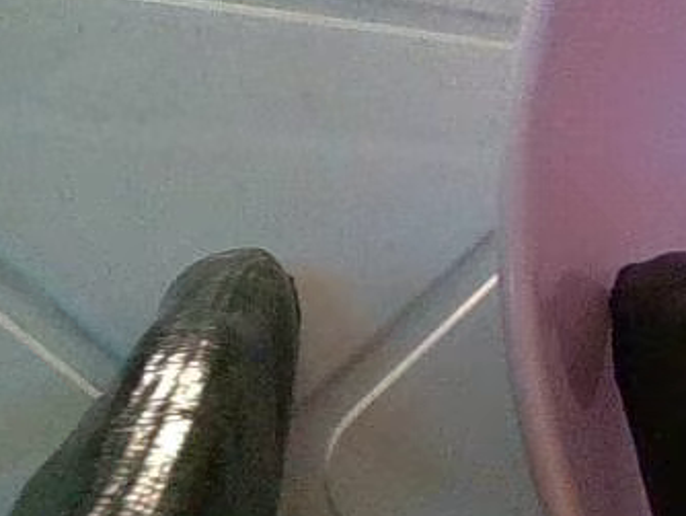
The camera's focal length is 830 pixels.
Input: How far away from the viewer does point (302, 369) sit?
Output: 10.2 cm, roughly.
Input: nearer the camera? point (101, 72) or point (627, 471)
Output: point (627, 471)
Input: Tell which is farther away: point (358, 327) or point (676, 401).
Output: Point (358, 327) sits farther back.
Input: What depth does the camera see point (179, 416) at?
Output: Point (179, 416) sits about 7.3 cm away.
Input: How far away from the viewer does point (171, 381) sit?
Output: Around 7.9 cm.
Input: how far between point (358, 327) and point (627, 471)
Output: Just about 3.6 cm.
